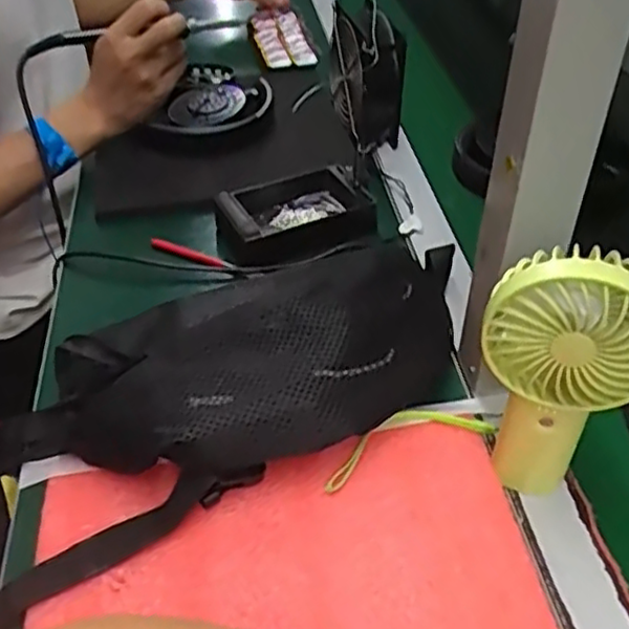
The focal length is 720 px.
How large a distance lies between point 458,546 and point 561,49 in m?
0.264

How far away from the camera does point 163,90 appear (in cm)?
71.9

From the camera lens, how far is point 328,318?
0.459 m

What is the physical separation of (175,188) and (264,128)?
0.112 m

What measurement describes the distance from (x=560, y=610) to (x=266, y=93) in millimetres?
615

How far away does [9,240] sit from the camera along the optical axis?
81.0 cm

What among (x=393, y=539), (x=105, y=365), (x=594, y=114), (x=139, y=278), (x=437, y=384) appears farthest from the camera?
(x=139, y=278)

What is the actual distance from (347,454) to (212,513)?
88mm

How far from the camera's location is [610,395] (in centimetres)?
36.2

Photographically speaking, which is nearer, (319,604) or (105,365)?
(319,604)

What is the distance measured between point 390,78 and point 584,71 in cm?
39.0

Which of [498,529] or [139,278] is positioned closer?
[498,529]

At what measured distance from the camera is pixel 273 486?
1.412 ft

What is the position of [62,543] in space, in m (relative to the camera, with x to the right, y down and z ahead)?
(-0.145, 0.132, 0.414)

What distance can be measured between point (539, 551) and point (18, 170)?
1.887 ft

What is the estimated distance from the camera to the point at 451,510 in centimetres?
41.6

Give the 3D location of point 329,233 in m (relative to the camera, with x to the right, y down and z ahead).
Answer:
(0.013, -0.069, 0.610)

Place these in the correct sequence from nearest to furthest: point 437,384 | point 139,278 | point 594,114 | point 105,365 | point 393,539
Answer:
1. point 594,114
2. point 393,539
3. point 105,365
4. point 437,384
5. point 139,278

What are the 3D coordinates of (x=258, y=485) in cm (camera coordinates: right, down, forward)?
(-3.4, 10.3, 43.0)

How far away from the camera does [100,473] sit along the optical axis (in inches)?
17.45

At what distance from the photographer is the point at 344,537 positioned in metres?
0.408

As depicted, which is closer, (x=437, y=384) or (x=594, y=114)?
(x=594, y=114)

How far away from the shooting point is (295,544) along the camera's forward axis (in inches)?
15.95
